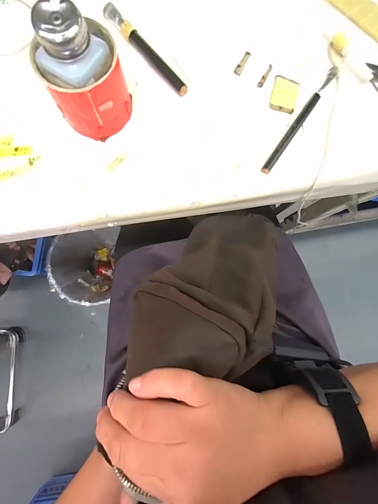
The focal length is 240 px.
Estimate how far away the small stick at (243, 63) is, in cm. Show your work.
Opposite edges: (248, 51), (236, 75)
Actual size across the line of sight ≈ 3.1 cm
Size in the image = √((248 − 236)² + (75 − 51)²) = 27 px
Distance = focal length × actual size ÷ size in the image = 240 × 3.1 ÷ 27 = 27.6 cm
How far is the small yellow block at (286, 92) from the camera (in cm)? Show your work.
Opposite edges: (288, 79), (280, 111)
Actual size across the line of sight ≈ 3.9 cm
Size in the image = √((288 − 280)² + (111 − 79)²) = 33 px
Distance = focal length × actual size ÷ size in the image = 240 × 3.9 ÷ 33 = 28.4 cm
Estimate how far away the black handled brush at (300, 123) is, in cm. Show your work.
Opposite edges: (337, 67), (263, 172)
Actual size across the line of sight ≈ 14.9 cm
Size in the image = √((337 − 263)² + (172 − 67)²) = 128 px
Distance = focal length × actual size ÷ size in the image = 240 × 14.9 ÷ 128 = 27.9 cm
